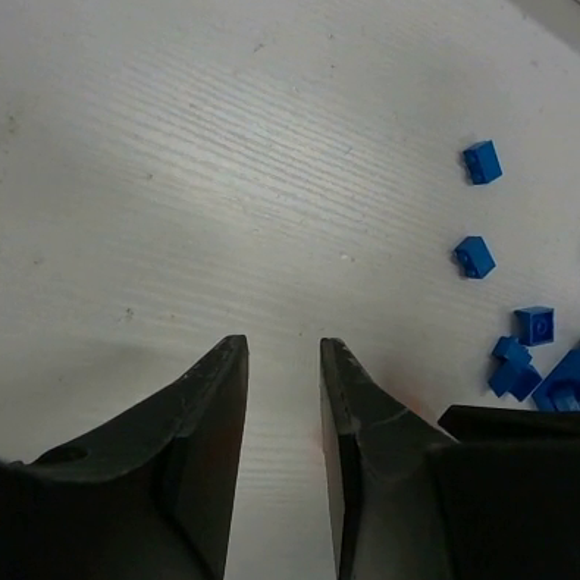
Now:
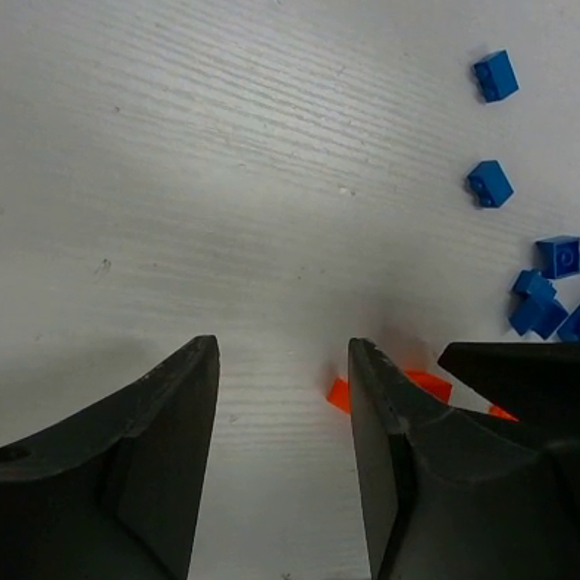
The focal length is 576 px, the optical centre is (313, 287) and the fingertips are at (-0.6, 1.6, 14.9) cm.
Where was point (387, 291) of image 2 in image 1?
[377, 350]
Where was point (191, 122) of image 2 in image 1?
[214, 190]
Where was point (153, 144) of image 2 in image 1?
[179, 208]
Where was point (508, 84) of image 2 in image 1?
[493, 170]
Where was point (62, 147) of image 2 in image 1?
[99, 207]
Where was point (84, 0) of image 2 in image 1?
[130, 82]
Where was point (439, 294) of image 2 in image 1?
[425, 355]
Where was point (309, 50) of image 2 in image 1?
[320, 132]
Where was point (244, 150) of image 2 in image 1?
[259, 217]
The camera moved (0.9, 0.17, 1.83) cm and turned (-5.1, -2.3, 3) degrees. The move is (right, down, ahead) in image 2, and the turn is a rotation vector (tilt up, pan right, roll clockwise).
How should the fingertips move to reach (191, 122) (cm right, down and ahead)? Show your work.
Match in image 1: (214, 190)
Lens distortion: small
Corrected for the turn = (214, 190) rotated by (5.1, 2.3, -3) degrees = (230, 142)
Shift in x = 230 - 191 = 39 px
Pixels from centre = 230 - 313 = -83 px
Depth = (focal length * move right - pixels from centre * move ahead) / shift = (576 * 0.9 - (-83) * 1.83) / 39 = (518.4 - (-151.89)) / 39 = 670.29 / 39 = 17.2 cm
Right of the camera = (x - centre x) * depth / focal length = (191 - 313) * 17.2 / 576 = -3.6 cm
Down from the camera = (y - centre y) * depth / focal length = (122 - 287) * 17.2 / 576 = -4.9 cm
Offset = (right, down, depth) - fingertips = (-3.6, -4.9, 17.2) - (-0.6, 1.6, 14.9) = (-3.0, -6.5, 2.3) cm
Between the fingers? no
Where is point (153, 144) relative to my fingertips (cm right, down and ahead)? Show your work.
Match in image 1: (179, 208)
Lens distortion: small
Corrected for the turn = (179, 208) rotated by (5.1, 2.3, -3) degrees = (196, 163)
Shift in x = 196 - 153 = 43 px
Pixels from centre = 196 - 313 = -117 px
Depth = (focal length * move right - pixels from centre * move ahead) / shift = (576 * 0.9 - (-117) * 1.83) / 43 = (518.4 - (-214.11)) / 43 = 732.51 / 43 = 17.0 cm
Right of the camera = (x - centre x) * depth / focal length = (153 - 313) * 17.0 / 576 = -4.7 cm
Down from the camera = (y - centre y) * depth / focal length = (144 - 287) * 17.0 / 576 = -4.2 cm
Offset = (right, down, depth) - fingertips = (-4.7, -4.2, 17.0) - (-0.6, 1.6, 14.9) = (-4.1, -5.8, 2.1) cm
Between the fingers? no
